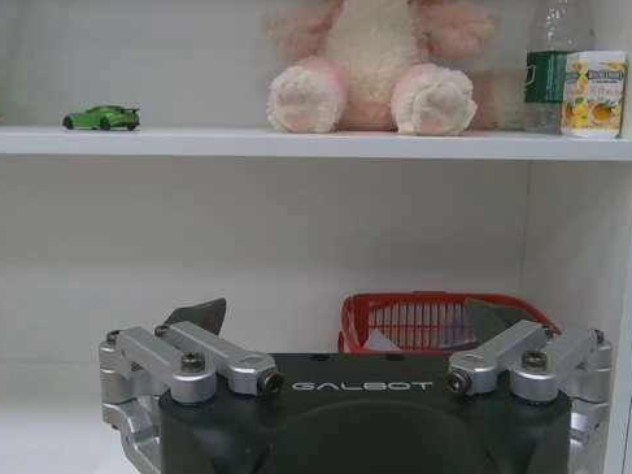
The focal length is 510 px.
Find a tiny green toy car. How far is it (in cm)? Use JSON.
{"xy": [105, 116], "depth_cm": 49.8}
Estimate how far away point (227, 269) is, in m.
0.71
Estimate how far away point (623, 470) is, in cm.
50.0
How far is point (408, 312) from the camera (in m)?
0.71
